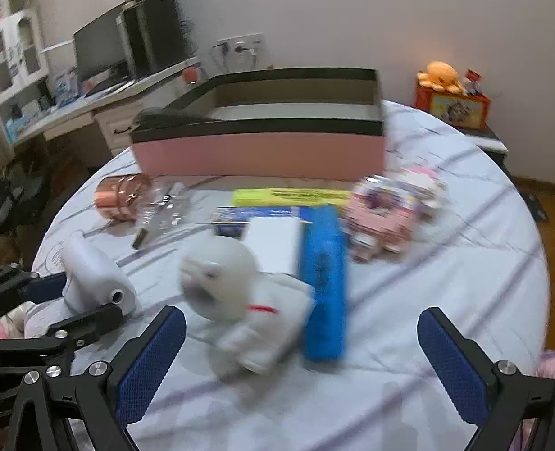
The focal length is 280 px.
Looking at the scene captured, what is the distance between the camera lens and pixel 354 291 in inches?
6.41

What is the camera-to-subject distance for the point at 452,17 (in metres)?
0.81

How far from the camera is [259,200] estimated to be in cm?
22.8

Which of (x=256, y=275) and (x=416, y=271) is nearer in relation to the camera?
(x=256, y=275)

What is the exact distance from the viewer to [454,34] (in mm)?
867

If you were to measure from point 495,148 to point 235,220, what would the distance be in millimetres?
1162

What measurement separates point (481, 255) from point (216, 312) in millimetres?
183

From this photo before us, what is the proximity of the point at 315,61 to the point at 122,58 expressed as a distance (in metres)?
1.05

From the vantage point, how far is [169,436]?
4.27 inches

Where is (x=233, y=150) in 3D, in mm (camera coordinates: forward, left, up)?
(263, 43, 73)

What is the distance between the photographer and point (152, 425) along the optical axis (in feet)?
0.37

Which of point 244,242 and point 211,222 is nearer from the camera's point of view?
point 244,242

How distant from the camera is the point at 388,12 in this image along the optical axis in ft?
2.99

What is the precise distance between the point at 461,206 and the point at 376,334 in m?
0.14

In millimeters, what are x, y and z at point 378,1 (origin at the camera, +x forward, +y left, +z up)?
(883, -427, 1018)

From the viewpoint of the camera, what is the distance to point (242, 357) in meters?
0.11

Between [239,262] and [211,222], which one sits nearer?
[239,262]

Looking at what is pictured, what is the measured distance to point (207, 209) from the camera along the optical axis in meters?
0.25

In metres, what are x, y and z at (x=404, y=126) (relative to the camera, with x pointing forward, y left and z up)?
(0.322, -0.165, 0.132)

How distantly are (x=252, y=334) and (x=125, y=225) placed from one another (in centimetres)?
20.3

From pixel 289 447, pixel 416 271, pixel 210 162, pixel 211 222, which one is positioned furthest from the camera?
pixel 210 162

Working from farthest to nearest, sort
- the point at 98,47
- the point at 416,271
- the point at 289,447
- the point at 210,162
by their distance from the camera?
1. the point at 98,47
2. the point at 210,162
3. the point at 416,271
4. the point at 289,447

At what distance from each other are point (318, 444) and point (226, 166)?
0.25 m
